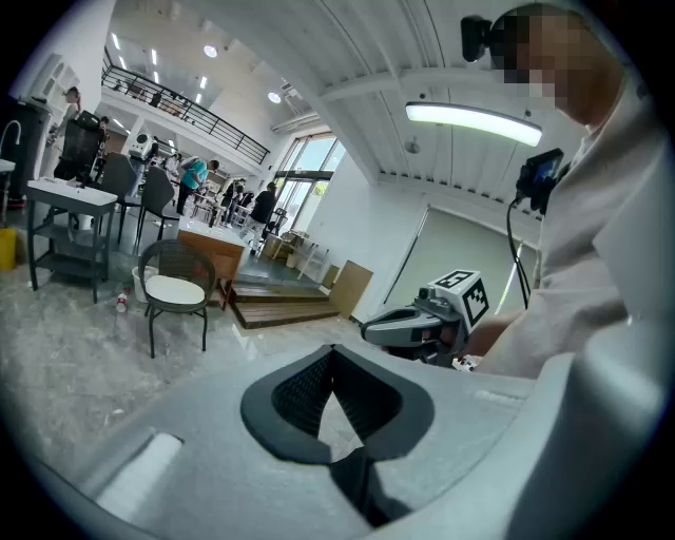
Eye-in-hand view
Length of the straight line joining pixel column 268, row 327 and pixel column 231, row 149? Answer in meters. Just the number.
7.06
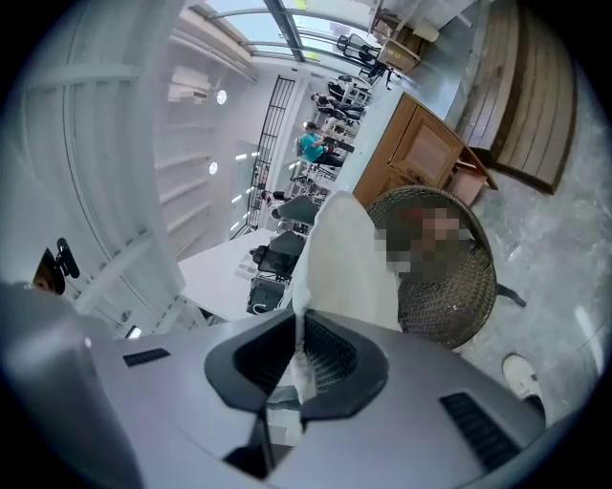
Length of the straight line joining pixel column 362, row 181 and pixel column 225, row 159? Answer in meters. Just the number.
6.96
